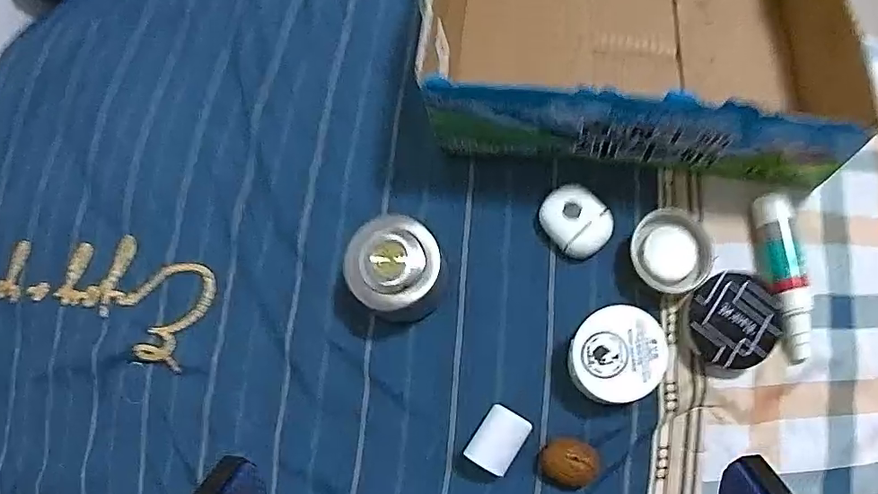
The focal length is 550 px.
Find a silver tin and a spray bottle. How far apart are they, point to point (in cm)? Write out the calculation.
Silver tin: pixel (390, 260), depth ~ 38.1 cm
Spray bottle: pixel (784, 273), depth ~ 38.4 cm
Offset in the image plane ~ 29.7 cm
Depth offset = 38.4 - 38.1 = 0.3 cm
Straight-line distance = sqrt(offset in the image plane**2 + depth offset**2) = sqrt(29.7**2 + 0.3**2) = 29.7 cm
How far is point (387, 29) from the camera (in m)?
0.474
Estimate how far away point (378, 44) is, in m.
0.470
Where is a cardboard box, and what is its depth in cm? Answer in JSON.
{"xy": [654, 22], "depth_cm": 45.9}
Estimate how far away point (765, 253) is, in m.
0.398
